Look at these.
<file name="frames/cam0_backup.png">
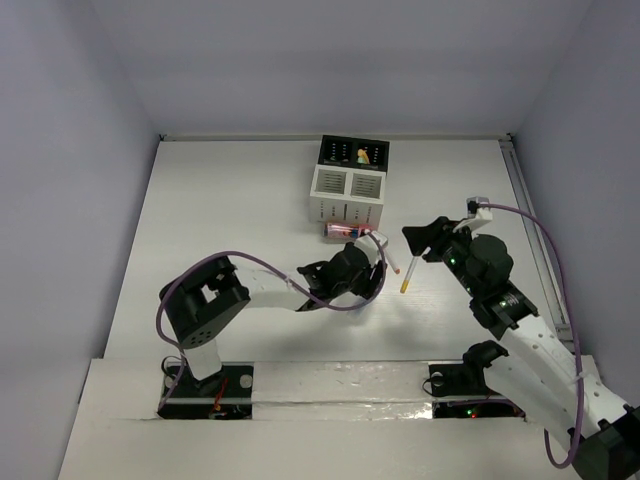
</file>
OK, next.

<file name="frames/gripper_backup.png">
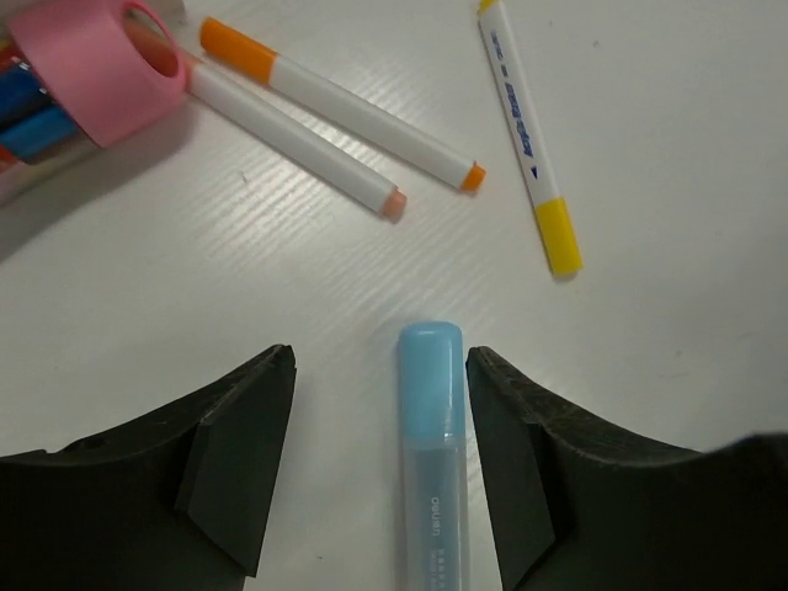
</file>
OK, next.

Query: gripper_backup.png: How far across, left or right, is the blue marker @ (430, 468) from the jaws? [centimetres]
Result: 1.8 cm right
